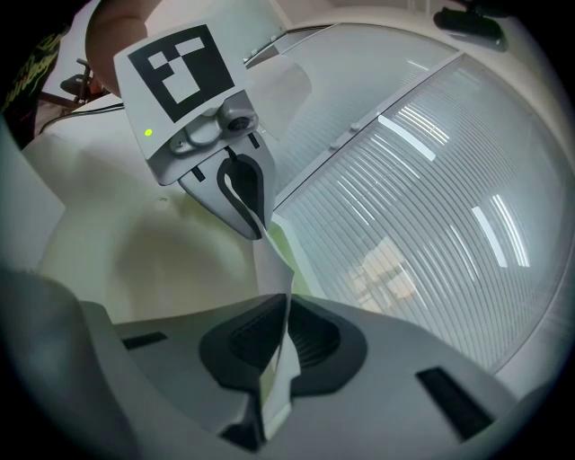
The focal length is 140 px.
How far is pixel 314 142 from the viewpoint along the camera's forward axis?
1.363 ft

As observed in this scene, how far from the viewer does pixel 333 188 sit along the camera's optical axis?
1.249ft

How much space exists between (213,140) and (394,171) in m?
0.417

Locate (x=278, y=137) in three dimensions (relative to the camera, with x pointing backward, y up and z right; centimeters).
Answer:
(-28.3, 21.6, -2.2)

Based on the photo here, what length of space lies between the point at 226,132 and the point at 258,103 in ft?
0.757

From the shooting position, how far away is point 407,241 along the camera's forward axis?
0.896ft

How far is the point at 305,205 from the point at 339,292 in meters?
0.277

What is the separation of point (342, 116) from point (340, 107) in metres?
0.049

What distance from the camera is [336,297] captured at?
346mm

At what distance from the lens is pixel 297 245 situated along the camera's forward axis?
0.283 meters

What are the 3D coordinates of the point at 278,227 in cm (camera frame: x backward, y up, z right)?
(-28.8, 0.2, -2.0)

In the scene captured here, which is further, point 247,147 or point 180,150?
point 247,147

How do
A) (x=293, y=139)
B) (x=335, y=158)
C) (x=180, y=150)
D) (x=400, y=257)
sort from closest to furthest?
(x=180, y=150)
(x=400, y=257)
(x=335, y=158)
(x=293, y=139)

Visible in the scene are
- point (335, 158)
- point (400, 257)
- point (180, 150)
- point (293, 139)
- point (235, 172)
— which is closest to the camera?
point (180, 150)

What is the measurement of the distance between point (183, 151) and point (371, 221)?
387 millimetres

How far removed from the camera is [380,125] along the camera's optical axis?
1.024 ft

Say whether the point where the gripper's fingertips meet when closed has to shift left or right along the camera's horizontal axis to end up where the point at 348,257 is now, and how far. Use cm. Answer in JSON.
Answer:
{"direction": "right", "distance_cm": 17.1}

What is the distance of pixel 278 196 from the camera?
43.7cm

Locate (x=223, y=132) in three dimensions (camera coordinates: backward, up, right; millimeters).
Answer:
(-87, 75, -50)

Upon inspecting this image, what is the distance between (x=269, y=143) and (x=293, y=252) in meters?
0.435

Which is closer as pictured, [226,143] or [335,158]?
[226,143]

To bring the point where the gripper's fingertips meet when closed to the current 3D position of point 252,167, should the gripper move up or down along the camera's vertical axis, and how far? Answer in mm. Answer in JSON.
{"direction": "up", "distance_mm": 115}

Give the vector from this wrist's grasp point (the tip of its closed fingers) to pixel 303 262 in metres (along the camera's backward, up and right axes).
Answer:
(-0.149, -0.012, 0.037)

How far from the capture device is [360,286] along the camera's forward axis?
320 mm

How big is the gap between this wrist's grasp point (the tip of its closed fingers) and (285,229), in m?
0.188

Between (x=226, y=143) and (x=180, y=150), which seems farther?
(x=226, y=143)

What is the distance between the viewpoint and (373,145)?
325mm
